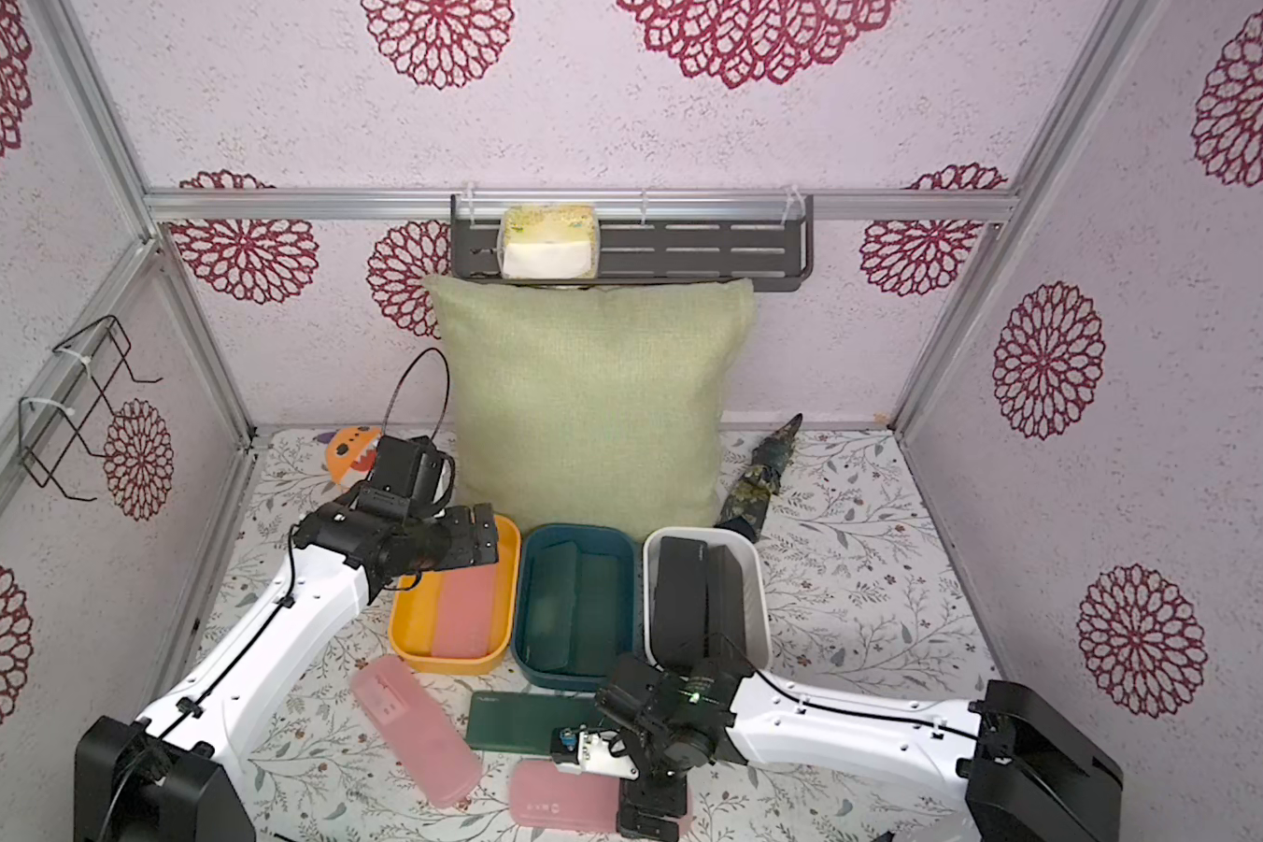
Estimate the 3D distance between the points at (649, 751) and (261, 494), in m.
0.771
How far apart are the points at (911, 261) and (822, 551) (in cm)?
45.9
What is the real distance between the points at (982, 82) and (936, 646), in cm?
73.0
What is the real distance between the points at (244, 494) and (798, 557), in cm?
90.5
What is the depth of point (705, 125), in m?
0.891
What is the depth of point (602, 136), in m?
0.899
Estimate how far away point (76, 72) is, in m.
0.802
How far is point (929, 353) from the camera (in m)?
1.153
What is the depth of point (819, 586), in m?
1.032
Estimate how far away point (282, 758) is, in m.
0.874
